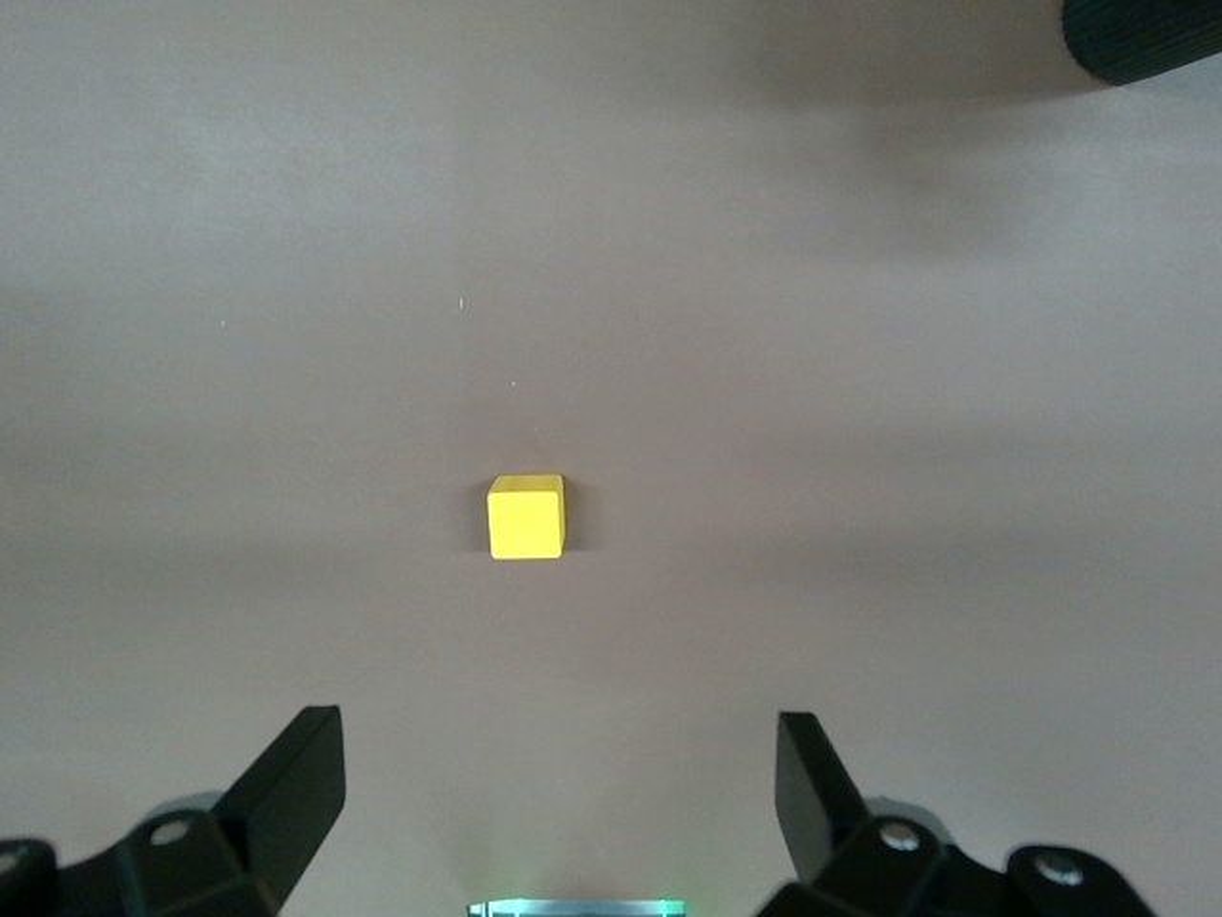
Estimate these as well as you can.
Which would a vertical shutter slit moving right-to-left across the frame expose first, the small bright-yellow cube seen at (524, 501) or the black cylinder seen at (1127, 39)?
the black cylinder
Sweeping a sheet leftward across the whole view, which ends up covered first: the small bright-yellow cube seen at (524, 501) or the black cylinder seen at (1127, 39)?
the black cylinder
